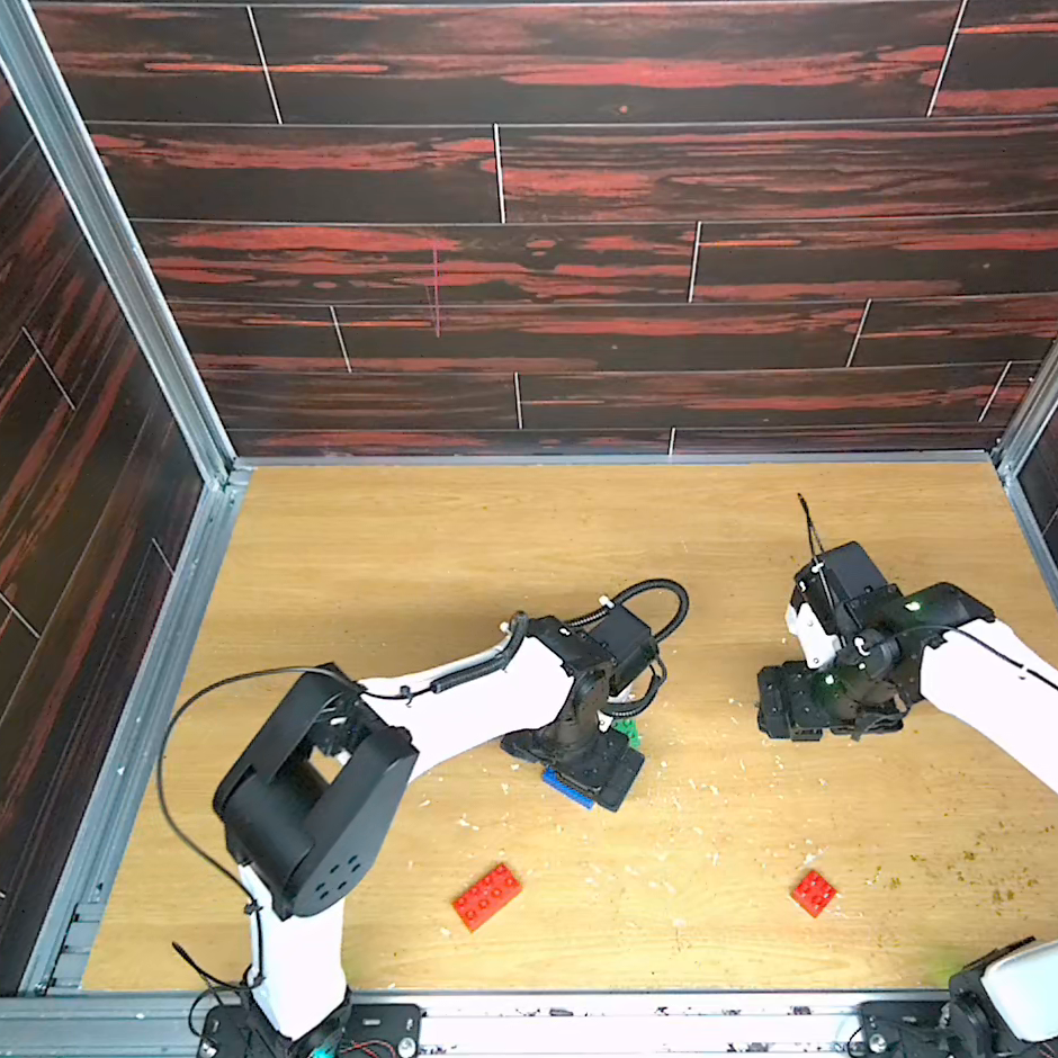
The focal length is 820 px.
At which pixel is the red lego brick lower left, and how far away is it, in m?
(492, 894), 0.829 m
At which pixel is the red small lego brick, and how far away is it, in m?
(815, 894), 0.826 m
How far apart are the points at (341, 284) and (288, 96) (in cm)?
21.4
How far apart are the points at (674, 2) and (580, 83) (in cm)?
11.3
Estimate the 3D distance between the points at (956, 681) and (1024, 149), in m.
0.65
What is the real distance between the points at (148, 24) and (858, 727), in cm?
95.1
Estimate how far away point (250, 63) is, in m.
0.82
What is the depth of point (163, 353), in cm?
107.5
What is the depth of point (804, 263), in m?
0.99
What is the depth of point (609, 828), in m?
0.89
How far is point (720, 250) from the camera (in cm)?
97.5
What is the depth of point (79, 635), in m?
0.93
